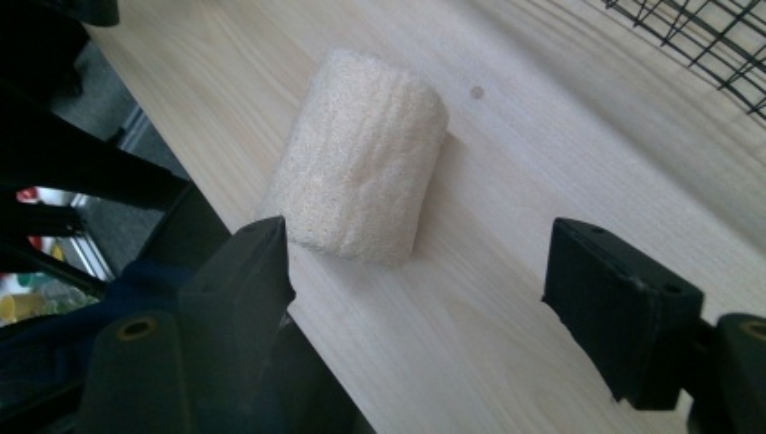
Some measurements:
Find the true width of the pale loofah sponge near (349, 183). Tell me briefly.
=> To grasp the pale loofah sponge near (349, 183), the gripper must open about 5.7 cm.
